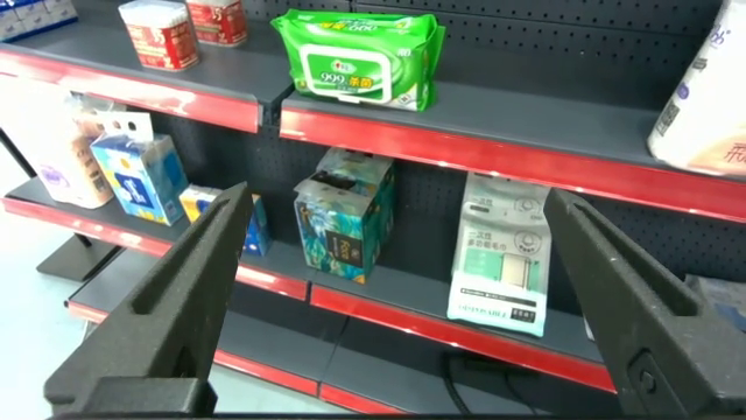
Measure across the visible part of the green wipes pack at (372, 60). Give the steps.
Physical size ≈ 18.2 cm
Edge pixels: (289, 57), (436, 63)
Apparent size = sqrt((436 - 289)^2 + (63 - 57)^2) = 147 px
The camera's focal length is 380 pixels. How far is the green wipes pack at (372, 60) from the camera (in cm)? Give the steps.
Depth = focal length * physical size / apparent size = 380 * 18.2 / 147 = 47.0 cm
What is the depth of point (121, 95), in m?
0.562
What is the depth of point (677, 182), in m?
0.407
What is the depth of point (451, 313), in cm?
69.4
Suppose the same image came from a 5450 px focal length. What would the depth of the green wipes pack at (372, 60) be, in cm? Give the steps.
Depth = focal length * physical size / apparent size = 5450 * 18.2 / 147 = 674.8 cm
